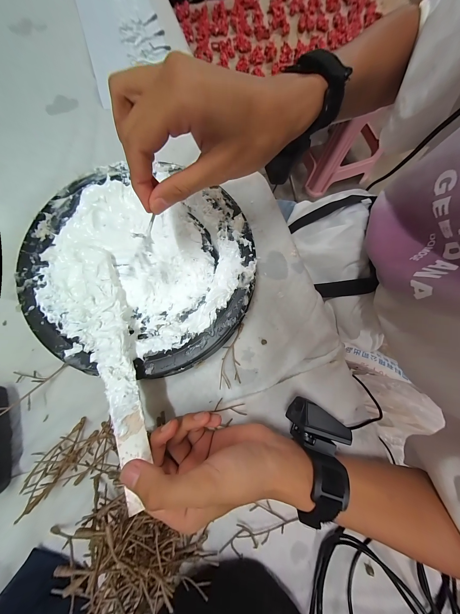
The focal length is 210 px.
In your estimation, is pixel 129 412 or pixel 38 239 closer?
pixel 129 412

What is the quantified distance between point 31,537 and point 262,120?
1.418ft

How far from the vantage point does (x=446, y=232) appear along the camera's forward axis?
0.712 ft

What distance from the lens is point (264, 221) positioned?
0.309 meters

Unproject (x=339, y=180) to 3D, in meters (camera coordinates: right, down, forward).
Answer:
(0.593, -0.684, 1.122)

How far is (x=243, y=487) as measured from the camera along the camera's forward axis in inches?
6.22

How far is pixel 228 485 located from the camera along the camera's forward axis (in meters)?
0.154

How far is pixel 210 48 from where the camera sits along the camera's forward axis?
67.6 cm

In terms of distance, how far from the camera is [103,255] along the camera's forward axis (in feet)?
0.808

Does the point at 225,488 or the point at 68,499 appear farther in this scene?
the point at 68,499

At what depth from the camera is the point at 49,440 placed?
233mm

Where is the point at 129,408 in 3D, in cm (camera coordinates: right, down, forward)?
(-9.1, 9.1, 18.6)

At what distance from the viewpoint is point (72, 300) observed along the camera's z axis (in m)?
0.235

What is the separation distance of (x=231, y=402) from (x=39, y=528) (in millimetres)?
230

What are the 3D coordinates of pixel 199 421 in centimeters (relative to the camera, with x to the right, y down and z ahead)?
(-2.8, 10.5, 19.1)

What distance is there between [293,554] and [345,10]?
1.439 meters

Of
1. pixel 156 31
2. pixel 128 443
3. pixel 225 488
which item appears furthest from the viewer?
pixel 156 31

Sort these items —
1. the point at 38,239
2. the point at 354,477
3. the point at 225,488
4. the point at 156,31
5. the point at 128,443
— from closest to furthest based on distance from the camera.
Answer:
the point at 225,488 → the point at 128,443 → the point at 354,477 → the point at 38,239 → the point at 156,31

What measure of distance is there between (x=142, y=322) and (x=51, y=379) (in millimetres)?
129

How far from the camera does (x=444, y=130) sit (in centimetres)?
21.9

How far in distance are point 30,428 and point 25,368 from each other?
6.8 centimetres

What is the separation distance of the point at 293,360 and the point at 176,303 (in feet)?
0.528

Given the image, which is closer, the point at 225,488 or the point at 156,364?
the point at 225,488
